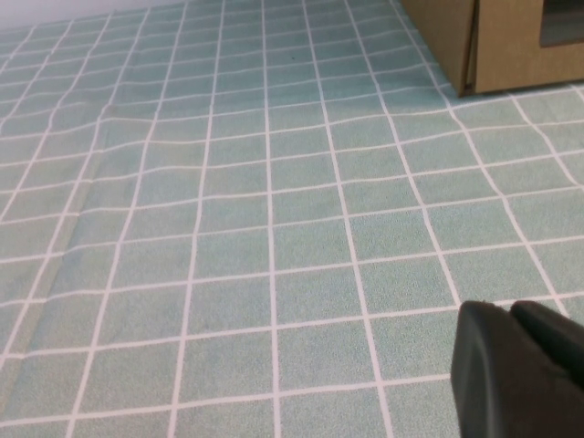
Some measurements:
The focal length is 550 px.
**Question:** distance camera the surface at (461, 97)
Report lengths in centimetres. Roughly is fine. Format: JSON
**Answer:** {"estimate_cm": 43}

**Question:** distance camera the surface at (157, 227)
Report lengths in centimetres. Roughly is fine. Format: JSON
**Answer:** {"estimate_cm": 36}

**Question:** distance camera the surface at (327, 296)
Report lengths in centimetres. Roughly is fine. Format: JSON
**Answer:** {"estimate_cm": 30}

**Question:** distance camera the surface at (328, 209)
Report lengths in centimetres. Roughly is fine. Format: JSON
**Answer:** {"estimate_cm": 35}

